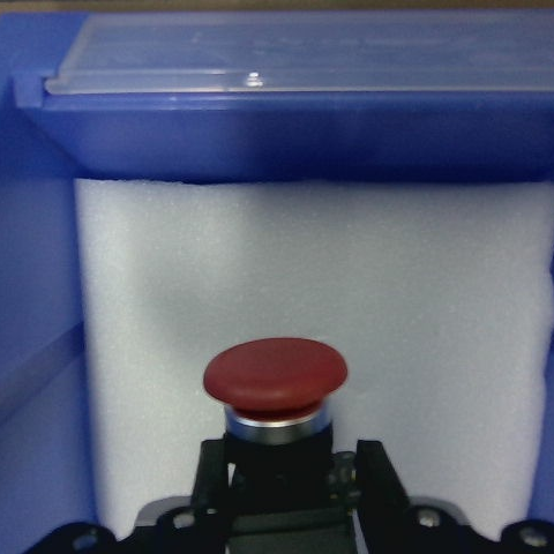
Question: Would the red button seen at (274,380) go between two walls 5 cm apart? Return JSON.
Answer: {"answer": true}

